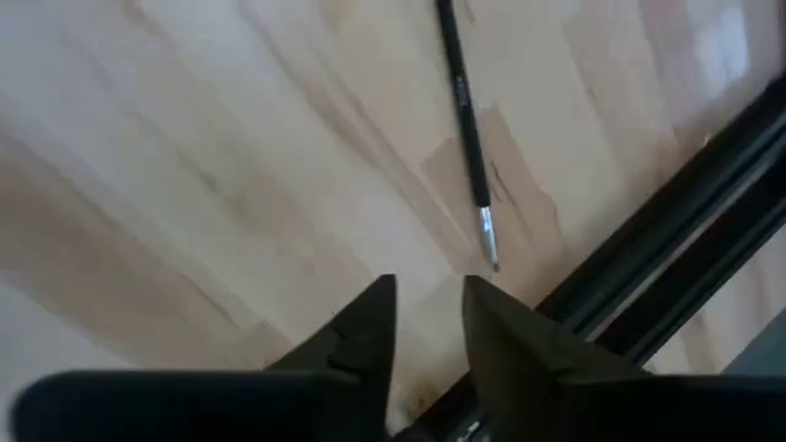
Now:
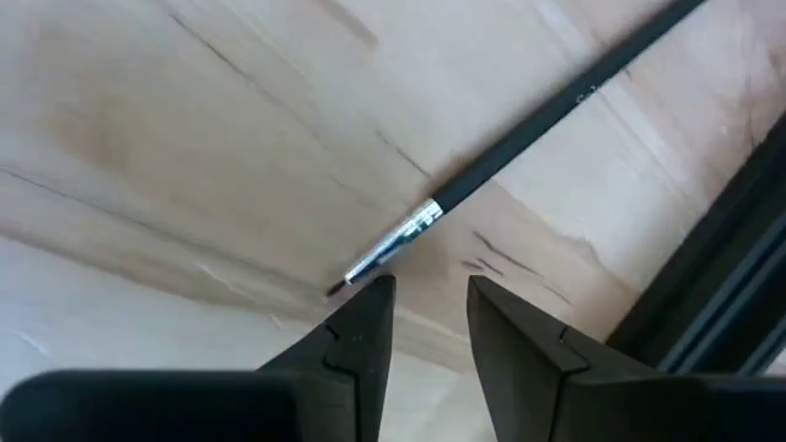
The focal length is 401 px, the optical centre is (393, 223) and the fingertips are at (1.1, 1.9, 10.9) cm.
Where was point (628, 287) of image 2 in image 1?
[570, 256]
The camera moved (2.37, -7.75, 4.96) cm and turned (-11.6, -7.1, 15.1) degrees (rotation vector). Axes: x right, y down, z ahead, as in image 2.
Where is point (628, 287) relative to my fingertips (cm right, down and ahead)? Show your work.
In image 1: (570, 256)
Lens distortion: small
Corrected for the turn = (570, 256) rotated by (11.6, 7.1, -15.1) degrees = (628, 116)
Disparity in y = 116 - 287 = -171 px
Pixels from centre = 116 - 223 = -107 px
Depth = (focal length * move down - pixels from centre * move ahead) / disparity = (401 * (-7.75) - (-107) * 4.96) / (-171) = (-3107.75 - (-530.72)) / (-171) = -2577.03 / (-171) = 15.1 cm
Right of the camera = (x - centre x) * depth / focal length = (628 - 393) * 15.1 / 401 = 8.8 cm
Down from the camera = (y - centre y) * depth / focal length = (287 - 223) * 15.1 / 401 = 2.4 cm
From the fingertips = (right, down, depth) - fingertips = (8.8, 2.4, 15.1) - (1.1, 1.9, 10.9) = (7.7, 0.5, 4.2) cm
Between the fingers? no
